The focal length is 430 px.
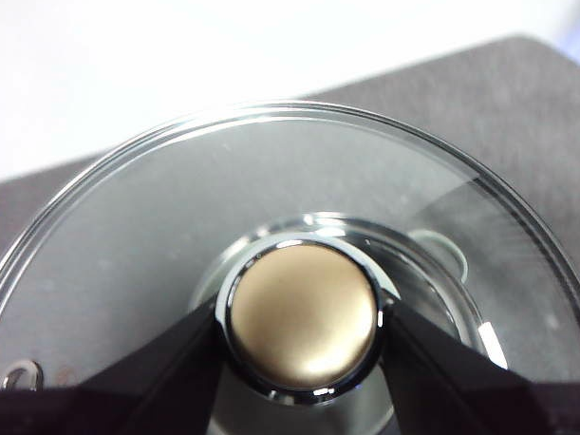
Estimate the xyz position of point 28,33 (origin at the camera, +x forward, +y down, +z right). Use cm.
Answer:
(50.2, -21.1, -29.9)

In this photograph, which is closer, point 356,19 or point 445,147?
point 445,147

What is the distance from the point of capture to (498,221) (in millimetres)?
194

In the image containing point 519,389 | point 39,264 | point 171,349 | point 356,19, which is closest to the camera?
point 519,389

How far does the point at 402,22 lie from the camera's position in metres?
0.760

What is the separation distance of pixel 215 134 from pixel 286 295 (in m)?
0.122

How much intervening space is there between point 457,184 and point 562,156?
59.8 centimetres

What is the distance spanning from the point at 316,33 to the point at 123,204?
584mm

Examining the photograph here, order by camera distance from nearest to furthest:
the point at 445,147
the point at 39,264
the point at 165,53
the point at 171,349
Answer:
the point at 171,349 < the point at 39,264 < the point at 445,147 < the point at 165,53

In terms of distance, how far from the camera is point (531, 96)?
78.5 cm

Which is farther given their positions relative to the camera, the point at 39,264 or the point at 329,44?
the point at 329,44

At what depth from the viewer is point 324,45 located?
0.716 meters

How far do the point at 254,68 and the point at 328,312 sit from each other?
0.641 metres

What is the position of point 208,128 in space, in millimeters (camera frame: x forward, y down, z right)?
(204, -42, -38)

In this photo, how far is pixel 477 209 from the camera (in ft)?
0.659

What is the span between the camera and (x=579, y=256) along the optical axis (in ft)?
1.837

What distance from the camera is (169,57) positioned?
23.91 inches

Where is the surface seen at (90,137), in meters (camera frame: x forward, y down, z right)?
(0.636, -0.116, -0.289)

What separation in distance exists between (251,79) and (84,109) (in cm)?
25.0

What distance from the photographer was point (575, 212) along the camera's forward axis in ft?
1.996

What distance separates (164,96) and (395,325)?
0.614 m

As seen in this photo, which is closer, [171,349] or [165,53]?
[171,349]

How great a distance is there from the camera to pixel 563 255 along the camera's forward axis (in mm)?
176
